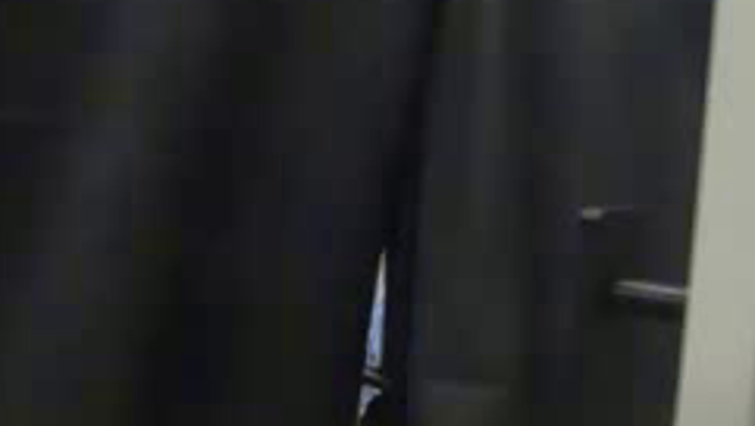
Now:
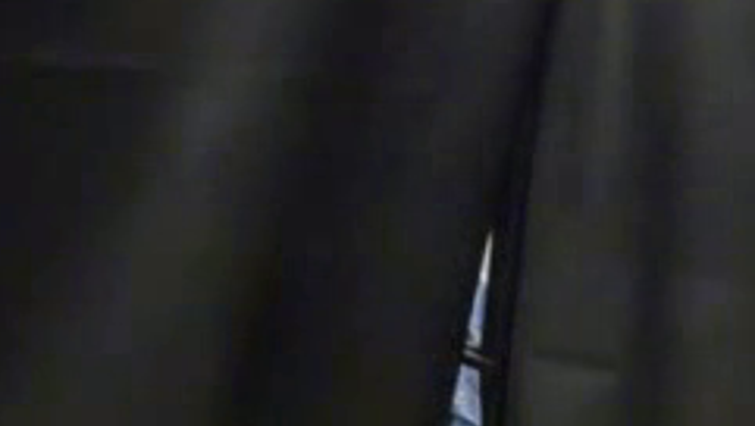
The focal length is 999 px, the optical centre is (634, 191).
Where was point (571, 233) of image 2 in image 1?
[458, 257]
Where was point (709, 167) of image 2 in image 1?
[585, 190]
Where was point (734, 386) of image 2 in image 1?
[621, 397]
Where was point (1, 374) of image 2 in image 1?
out of view
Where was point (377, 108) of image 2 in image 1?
[263, 147]
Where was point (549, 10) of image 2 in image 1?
[427, 48]
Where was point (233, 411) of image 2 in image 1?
out of view
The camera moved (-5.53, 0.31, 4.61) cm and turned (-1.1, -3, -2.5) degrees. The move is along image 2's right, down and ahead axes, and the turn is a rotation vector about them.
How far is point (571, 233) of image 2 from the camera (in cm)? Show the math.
Same point in image 1: (458, 257)
Lens distortion: too large to triangulate
Depth ≈ 77.1 cm
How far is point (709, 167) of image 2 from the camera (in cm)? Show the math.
Same point in image 1: (585, 190)
Lens distortion: small
Corrected for the turn = (585, 190) rotated by (1.1, 3, 2.5) degrees = (638, 170)
Disparity in x = 638 - 709 = -71 px
Pixels from centre = 638 - 634 = 4 px
Depth = (focal length · move right - pixels from centre · move ahead) / disparity = (999 · (-5.53) - 4 · 4.61) / (-71) = (-5524.47 - 18.44) / (-71) = -5542.91 / (-71) = 78.1 cm
